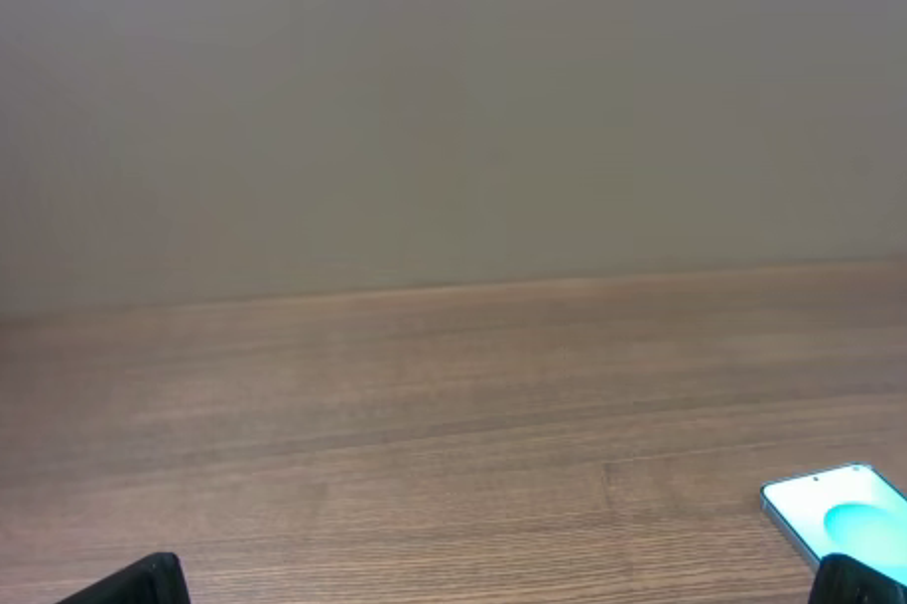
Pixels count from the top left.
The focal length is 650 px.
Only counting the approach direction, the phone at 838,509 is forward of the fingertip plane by 19 centimeters.
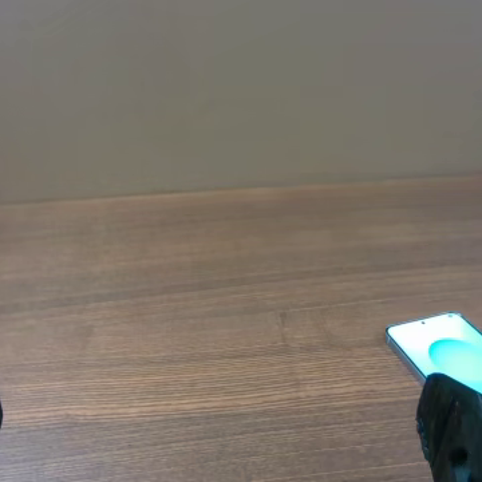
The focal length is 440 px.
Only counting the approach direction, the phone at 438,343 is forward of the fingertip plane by 19 centimeters.
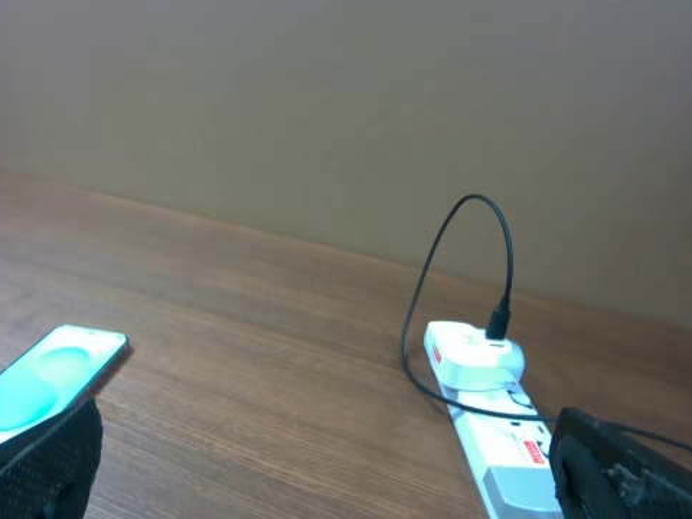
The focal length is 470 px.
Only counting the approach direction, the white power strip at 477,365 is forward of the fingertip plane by 22 centimeters.
